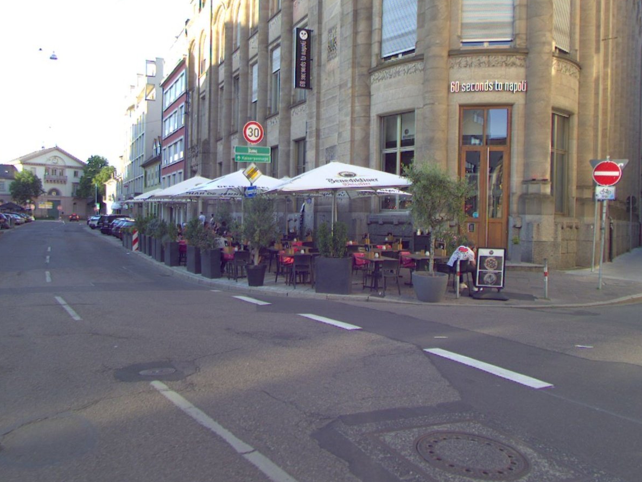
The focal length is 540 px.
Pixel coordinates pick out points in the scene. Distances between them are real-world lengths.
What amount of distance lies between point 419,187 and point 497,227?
811 cm

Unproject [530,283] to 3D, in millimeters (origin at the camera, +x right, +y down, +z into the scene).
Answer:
(5259, 1034, 14616)

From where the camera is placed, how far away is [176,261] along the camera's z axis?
17.6 m

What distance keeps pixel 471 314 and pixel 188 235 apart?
9.24 m

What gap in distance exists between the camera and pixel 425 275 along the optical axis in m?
11.9

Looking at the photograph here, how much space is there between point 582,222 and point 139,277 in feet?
51.2

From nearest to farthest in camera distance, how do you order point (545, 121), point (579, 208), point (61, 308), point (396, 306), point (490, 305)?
point (61, 308) → point (396, 306) → point (490, 305) → point (545, 121) → point (579, 208)

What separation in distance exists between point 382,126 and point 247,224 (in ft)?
31.6

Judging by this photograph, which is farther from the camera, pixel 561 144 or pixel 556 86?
pixel 561 144

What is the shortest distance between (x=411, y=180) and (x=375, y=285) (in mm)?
2505

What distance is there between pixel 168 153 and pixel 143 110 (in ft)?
70.9

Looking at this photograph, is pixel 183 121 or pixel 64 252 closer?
pixel 64 252

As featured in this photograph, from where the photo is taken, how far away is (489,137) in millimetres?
20584

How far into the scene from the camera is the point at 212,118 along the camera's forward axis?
3958cm

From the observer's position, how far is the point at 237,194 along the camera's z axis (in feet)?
60.1

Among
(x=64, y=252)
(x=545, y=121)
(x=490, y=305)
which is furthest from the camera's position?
(x=64, y=252)

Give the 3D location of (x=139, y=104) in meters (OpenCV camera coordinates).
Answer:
(-25.94, -18.72, 73.83)

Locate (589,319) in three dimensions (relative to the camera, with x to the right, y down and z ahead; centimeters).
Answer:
(442, 125, 974)

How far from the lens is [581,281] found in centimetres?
1527

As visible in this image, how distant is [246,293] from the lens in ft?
39.8

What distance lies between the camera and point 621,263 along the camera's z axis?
21.7 m

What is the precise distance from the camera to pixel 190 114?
46.6 meters
